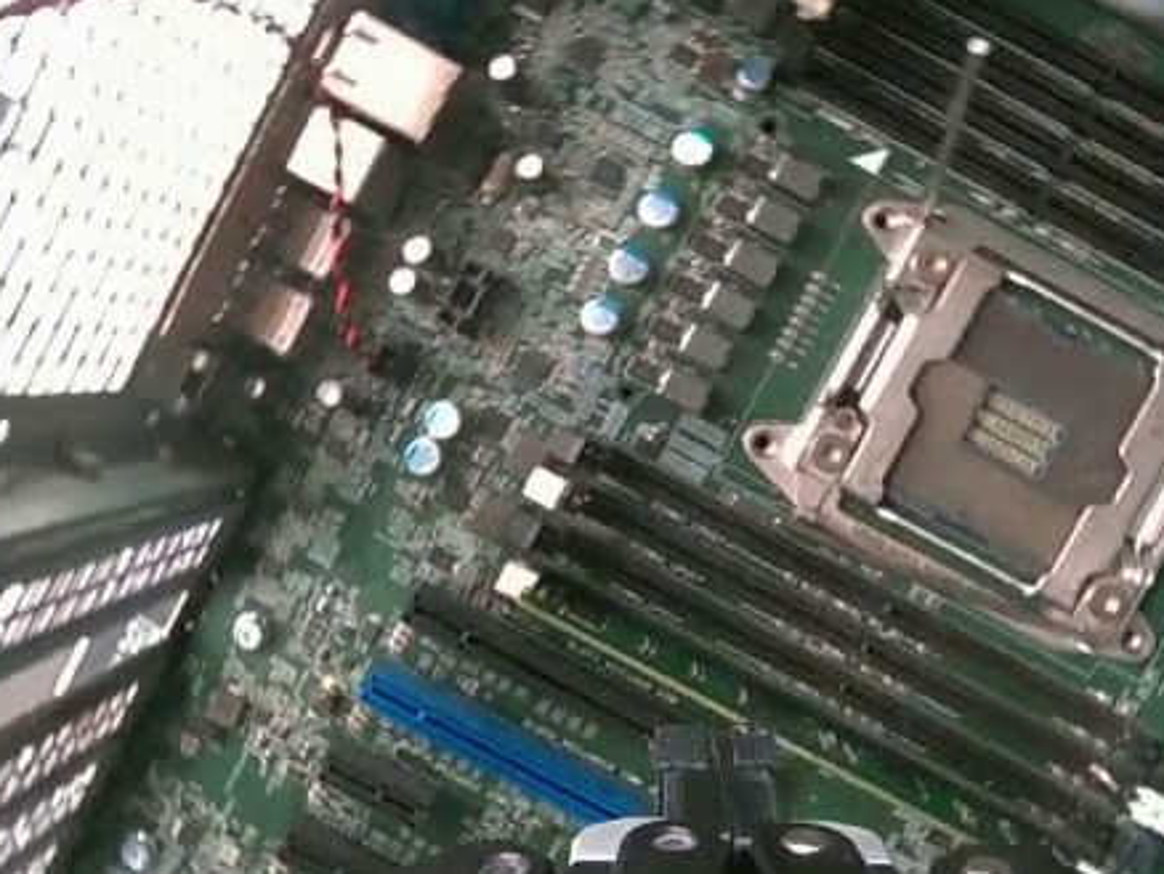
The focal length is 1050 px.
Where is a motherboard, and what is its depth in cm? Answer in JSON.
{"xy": [841, 351], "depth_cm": 23.4}
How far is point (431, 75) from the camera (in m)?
0.204
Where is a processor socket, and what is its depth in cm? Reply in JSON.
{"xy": [1011, 437], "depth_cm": 23.3}
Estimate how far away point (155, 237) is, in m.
0.184
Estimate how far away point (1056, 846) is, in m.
0.233
